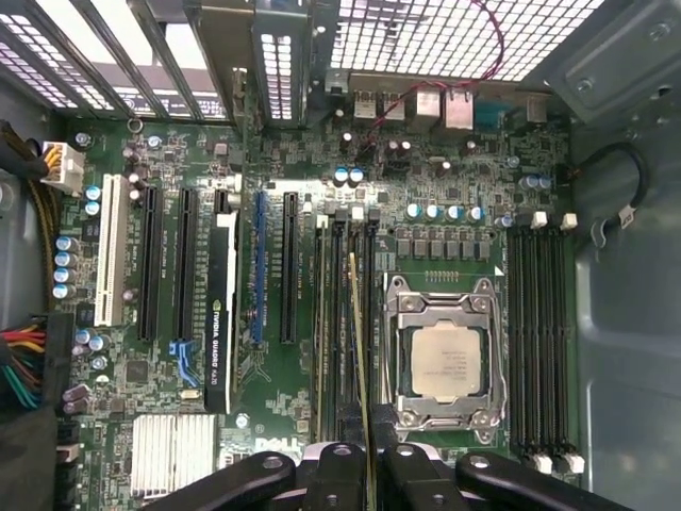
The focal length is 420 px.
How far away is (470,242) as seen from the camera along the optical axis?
0.864 ft

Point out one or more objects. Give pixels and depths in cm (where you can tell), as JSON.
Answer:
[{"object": "socket", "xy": [443, 362], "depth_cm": 25.4}, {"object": "black expansion card", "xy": [220, 320], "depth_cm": 18.3}, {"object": "ram", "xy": [359, 362]}]

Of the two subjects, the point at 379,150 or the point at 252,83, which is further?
the point at 379,150

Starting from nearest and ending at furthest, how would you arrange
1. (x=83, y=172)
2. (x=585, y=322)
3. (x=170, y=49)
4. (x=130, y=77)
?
(x=170, y=49) → (x=130, y=77) → (x=83, y=172) → (x=585, y=322)

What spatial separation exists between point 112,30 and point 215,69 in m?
0.04

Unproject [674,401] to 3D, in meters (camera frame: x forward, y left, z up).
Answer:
(0.206, -0.165, -0.070)

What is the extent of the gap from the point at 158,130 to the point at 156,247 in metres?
0.07

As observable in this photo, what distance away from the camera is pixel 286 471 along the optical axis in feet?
0.33

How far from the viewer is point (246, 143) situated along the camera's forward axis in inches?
7.39

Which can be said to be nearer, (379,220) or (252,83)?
(252,83)

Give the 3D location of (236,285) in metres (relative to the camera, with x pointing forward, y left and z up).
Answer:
(0.185, 0.045, -0.011)

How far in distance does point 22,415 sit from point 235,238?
0.13m

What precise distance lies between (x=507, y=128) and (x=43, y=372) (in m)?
0.31

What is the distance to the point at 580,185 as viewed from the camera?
272mm

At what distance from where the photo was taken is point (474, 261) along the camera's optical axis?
26.9 centimetres

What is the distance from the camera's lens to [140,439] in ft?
0.76

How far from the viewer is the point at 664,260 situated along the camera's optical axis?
8.47 inches

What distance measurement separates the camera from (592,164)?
0.832 ft
